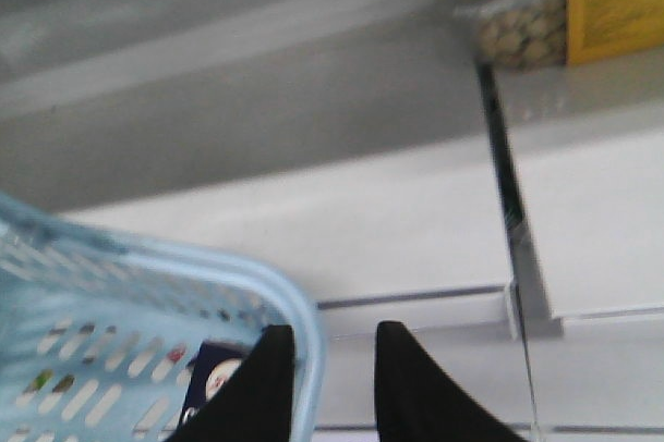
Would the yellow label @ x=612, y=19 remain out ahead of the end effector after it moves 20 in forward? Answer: no
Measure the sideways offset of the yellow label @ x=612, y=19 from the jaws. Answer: 8 in to the right
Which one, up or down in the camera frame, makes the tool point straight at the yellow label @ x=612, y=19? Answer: up
